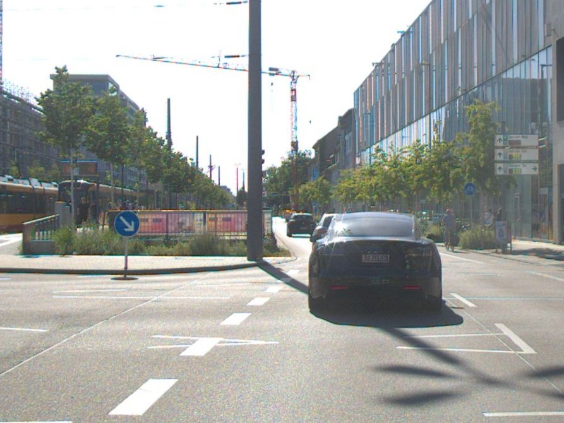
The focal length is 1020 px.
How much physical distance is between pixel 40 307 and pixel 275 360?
6.95m

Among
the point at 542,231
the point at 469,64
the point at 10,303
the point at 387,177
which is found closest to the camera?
the point at 10,303

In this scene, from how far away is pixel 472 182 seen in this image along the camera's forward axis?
152ft

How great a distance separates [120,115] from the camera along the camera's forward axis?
149 ft

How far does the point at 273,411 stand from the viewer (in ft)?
25.0

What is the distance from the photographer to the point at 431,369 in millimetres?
9440

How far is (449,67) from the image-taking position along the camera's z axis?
242ft

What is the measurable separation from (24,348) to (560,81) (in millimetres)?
39100

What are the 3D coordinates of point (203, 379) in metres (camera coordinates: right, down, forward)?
(-0.69, 1.43, 9.18)

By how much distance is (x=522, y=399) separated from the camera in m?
7.97

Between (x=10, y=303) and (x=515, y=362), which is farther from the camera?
(x=10, y=303)

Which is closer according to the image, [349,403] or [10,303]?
[349,403]

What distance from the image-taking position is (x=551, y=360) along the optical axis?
32.6 feet

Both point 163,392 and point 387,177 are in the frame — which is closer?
point 163,392

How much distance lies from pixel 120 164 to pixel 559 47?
68.0 feet

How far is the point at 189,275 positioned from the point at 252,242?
6633mm

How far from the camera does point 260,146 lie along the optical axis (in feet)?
101

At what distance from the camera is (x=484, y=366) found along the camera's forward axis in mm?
9470

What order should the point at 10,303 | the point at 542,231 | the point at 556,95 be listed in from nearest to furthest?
the point at 10,303 < the point at 556,95 < the point at 542,231

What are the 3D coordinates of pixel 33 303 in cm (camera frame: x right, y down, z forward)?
(-395, 140, 1670)

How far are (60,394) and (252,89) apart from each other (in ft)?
75.2

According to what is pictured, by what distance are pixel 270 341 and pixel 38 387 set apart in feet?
11.0

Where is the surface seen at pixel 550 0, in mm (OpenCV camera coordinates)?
(12665, -9506, 47160)
